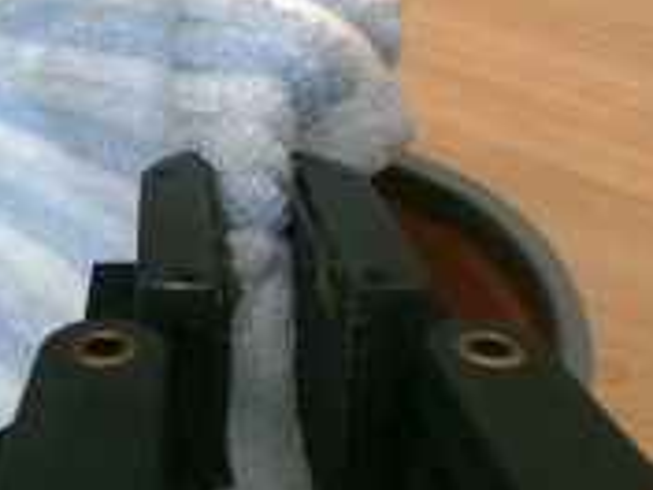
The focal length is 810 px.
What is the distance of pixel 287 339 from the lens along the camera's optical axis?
0.312ft

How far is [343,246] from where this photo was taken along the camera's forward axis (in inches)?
3.32

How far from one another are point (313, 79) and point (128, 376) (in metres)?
0.07

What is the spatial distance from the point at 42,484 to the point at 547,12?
11.96 inches

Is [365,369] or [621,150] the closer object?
[365,369]

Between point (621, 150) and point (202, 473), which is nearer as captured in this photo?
point (202, 473)

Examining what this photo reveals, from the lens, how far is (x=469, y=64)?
303 millimetres

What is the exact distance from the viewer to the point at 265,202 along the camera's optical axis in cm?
10.0

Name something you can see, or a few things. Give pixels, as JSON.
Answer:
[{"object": "towel", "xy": [265, 124]}]

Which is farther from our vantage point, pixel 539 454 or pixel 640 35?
pixel 640 35

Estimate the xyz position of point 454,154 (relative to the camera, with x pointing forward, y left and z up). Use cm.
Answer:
(27.6, -4.1, 3.0)

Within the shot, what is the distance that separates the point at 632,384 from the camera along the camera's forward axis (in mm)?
228

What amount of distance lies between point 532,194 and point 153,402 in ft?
0.72

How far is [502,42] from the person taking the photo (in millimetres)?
310

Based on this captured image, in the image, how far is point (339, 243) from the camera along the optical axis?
3.36 inches

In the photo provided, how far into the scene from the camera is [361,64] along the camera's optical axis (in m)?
0.13

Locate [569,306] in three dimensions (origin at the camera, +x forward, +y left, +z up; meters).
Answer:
(0.136, -0.037, -0.009)

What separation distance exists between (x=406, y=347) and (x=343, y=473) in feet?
0.05
